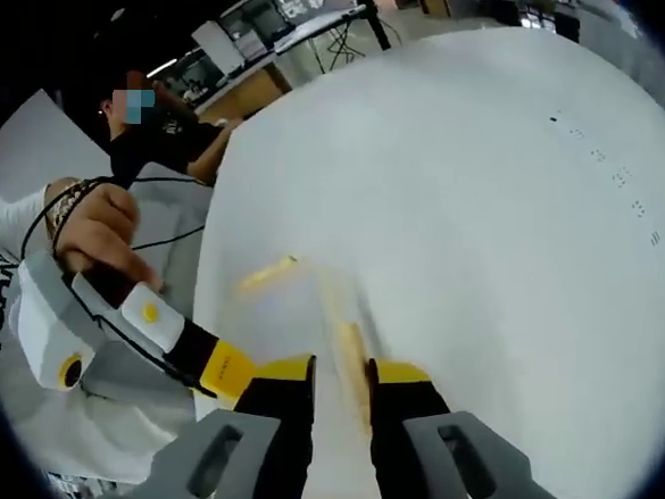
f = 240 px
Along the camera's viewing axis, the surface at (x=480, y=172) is 0.21 m out.
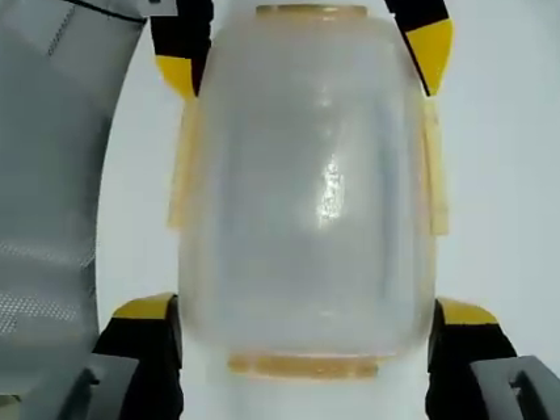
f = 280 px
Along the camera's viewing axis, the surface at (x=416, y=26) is 0.08 m out.
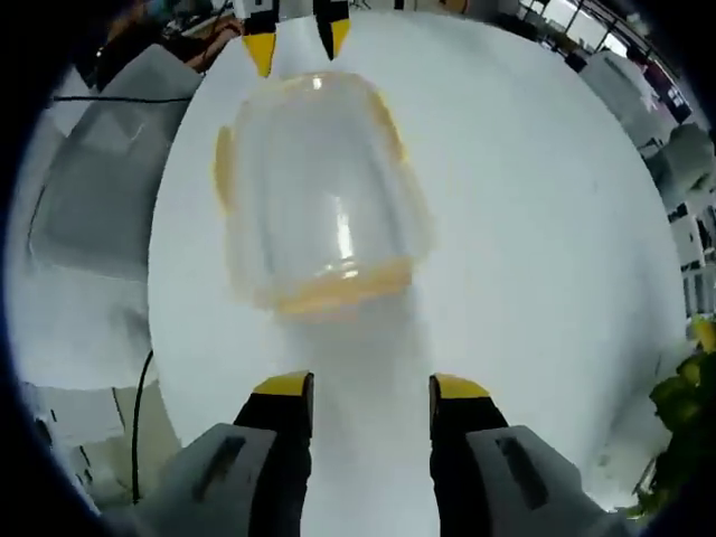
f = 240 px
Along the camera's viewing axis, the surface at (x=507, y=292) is 0.18 m out.
